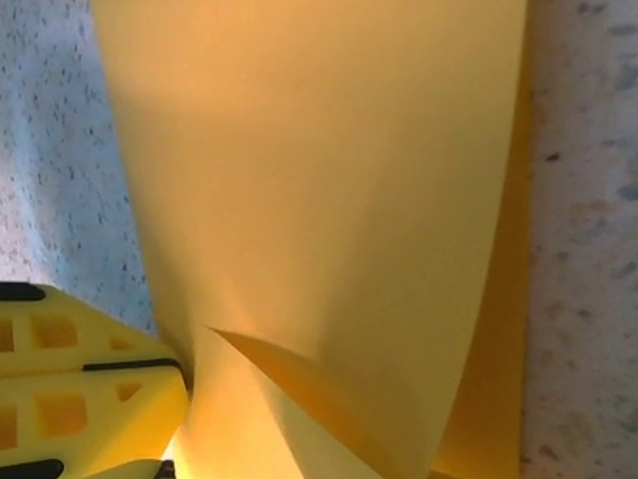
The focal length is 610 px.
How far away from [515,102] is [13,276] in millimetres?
206

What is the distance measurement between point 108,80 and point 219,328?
62 mm

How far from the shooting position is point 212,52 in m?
0.107

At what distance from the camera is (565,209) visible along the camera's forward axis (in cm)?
7.3

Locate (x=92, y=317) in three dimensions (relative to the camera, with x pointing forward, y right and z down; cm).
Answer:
(13.6, -5.2, 1.8)

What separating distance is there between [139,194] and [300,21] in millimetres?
64

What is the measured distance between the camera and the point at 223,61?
0.346 feet

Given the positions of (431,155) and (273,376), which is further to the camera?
(273,376)

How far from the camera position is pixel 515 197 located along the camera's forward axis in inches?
3.03

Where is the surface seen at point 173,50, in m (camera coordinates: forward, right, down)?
(0.115, -0.028, -0.036)

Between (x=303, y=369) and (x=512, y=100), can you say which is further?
(x=303, y=369)

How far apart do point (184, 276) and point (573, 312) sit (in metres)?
0.081

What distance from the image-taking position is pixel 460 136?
7.8 centimetres

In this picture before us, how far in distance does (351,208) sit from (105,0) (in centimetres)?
7.8

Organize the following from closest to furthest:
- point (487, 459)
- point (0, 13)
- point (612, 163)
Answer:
point (612, 163)
point (487, 459)
point (0, 13)

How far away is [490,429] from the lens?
0.087 m

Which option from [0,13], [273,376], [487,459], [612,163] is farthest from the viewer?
[0,13]

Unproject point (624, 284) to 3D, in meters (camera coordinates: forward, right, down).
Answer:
(0.070, 0.033, 0.005)

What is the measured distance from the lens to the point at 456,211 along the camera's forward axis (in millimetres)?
81

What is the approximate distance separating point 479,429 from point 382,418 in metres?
0.015

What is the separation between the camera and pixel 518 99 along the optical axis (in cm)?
7.4

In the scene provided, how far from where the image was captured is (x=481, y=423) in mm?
88
